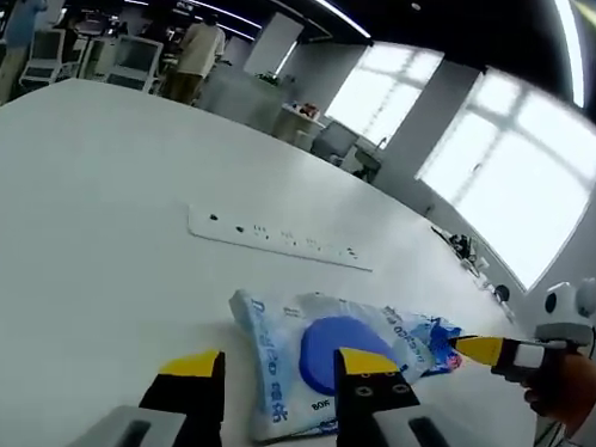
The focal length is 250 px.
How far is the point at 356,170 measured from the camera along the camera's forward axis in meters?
3.00

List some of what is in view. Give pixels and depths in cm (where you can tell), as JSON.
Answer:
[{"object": "long white power strip", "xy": [278, 238], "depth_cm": 32.4}, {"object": "white table", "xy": [47, 269]}, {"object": "blue tissue pack", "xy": [428, 336], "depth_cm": 25.2}]

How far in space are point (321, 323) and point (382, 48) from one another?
466.0cm

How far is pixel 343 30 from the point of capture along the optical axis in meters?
3.86

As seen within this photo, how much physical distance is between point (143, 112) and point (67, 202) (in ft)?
1.23

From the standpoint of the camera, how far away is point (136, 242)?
189 millimetres

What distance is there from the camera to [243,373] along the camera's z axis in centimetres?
15.1

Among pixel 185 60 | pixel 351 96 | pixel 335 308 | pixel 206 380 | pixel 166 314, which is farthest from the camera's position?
pixel 351 96

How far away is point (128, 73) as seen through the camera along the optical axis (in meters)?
1.48

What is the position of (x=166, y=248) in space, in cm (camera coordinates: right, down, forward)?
(-11.9, 2.1, 20.5)

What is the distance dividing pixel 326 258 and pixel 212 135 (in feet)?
1.26

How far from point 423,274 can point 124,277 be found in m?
0.59

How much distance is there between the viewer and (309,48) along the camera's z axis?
5.21 m

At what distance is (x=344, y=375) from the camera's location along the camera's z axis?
0.08 metres

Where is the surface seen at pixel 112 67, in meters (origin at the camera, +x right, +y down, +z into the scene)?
(-1.526, -1.383, 1.396)

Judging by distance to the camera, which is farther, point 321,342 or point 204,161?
point 204,161

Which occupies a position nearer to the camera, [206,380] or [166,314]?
[206,380]

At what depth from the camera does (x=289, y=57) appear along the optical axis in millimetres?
5660
